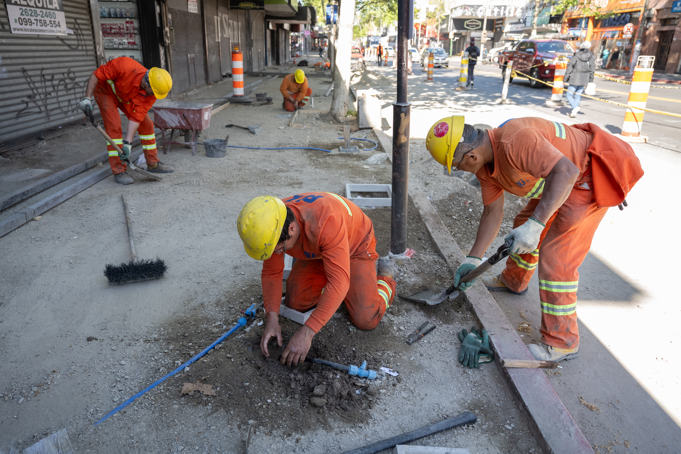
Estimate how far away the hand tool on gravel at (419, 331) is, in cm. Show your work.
Edge pixels: (406, 343), (432, 324)
Real span ≈ 22.6 cm
Span in pixels = √((432 - 406)² + (343 - 324)²) = 32 px
Focal length ≈ 430 px
Depth = focal length · real span / span in pixels = 430 · 22.6 / 32 = 303.7 cm
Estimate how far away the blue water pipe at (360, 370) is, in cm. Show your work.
Edge pixels: (348, 368), (377, 375)
Real span ≈ 17.4 cm
Span in pixels = √((377 - 348)² + (375 - 368)²) = 30 px
Depth = focal length · real span / span in pixels = 430 · 17.4 / 30 = 249.4 cm
